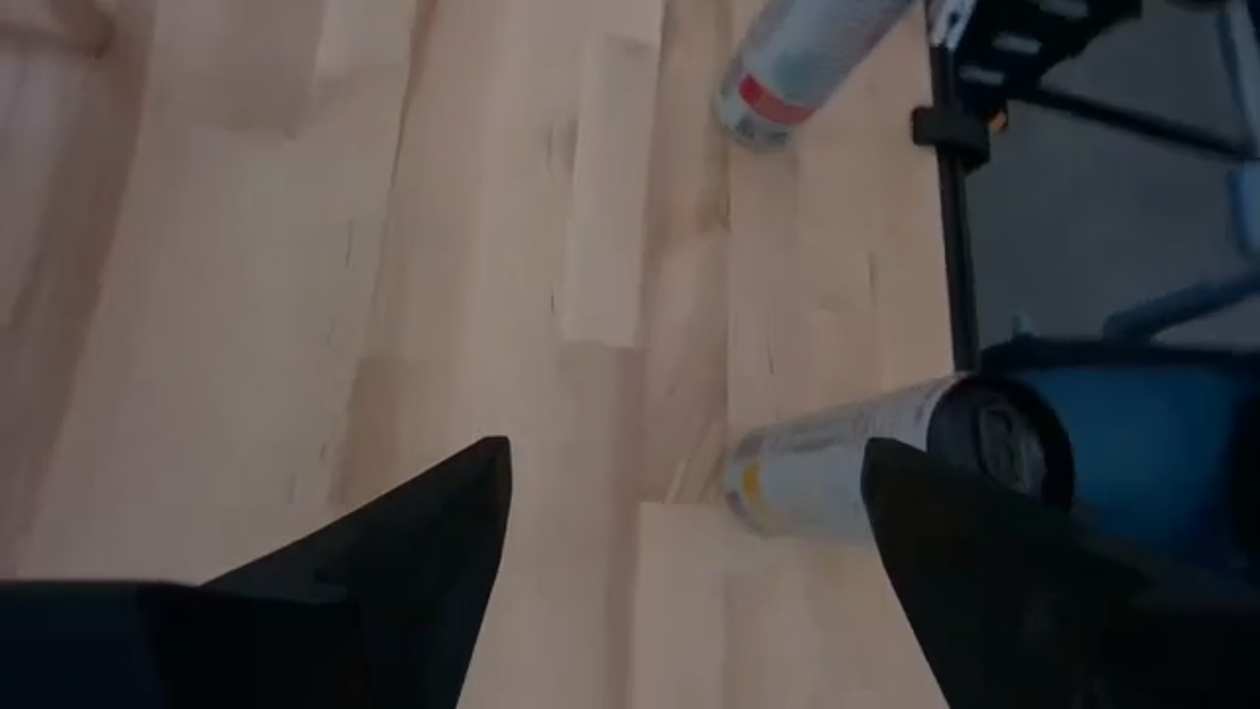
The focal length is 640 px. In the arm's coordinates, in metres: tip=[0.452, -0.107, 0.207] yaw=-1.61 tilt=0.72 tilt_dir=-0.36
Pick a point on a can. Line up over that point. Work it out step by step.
Can: pixel (977, 420)
Going straight down, the gripper lands at: (539, 536)
Gap right in the image ~ 0.113 m
Gap up in the image ~ 0.027 m
Image right, in the arm's axes = (cos(yaw), sin(yaw)) = (cos(-1.61), sin(-1.61)) = (-0.039, -0.999)
Image up, in the arm's axes = (-sin(yaw), cos(yaw)) = (0.999, -0.039)
Move = gap right * image right + gap up * image up = 0.113 * (-0.039, -0.999) + 0.027 * (0.999, -0.039) = (0.023, -0.114) m
Goal = tip + move = (0.452, -0.107) + (0.023, -0.114) = (0.475, -0.221) m
Distance to move = sqrt(0.023**2 + (-0.114)**2) = 0.116 m
Already lined up (within 0.02 m)? 0.116 >= 0.02, so no
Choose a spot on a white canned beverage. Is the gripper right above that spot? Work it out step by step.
White canned beverage: pixel (812, 38)
Going straight down, the gripper lands at: (539, 536)
Gap right in the image ~ 0.104 m
Gap up in the image ~ 0.221 m
Image right, in the arm's axes = (cos(yaw), sin(yaw)) = (cos(-1.61), sin(-1.61)) = (-0.039, -0.999)
Image up, in the arm's axes = (-sin(yaw), cos(yaw)) = (0.999, -0.039)
Move = gap right * image right + gap up * image up = 0.104 * (-0.039, -0.999) + 0.221 * (0.999, -0.039) = (0.217, -0.113) m
Goal = tip + move = (0.452, -0.107) + (0.217, -0.113) = (0.669, -0.220) m
Distance to move = sqrt(0.217**2 + (-0.113)**2) = 0.245 m
Lined up (within 0.02 m)? 0.245 >= 0.02, so no
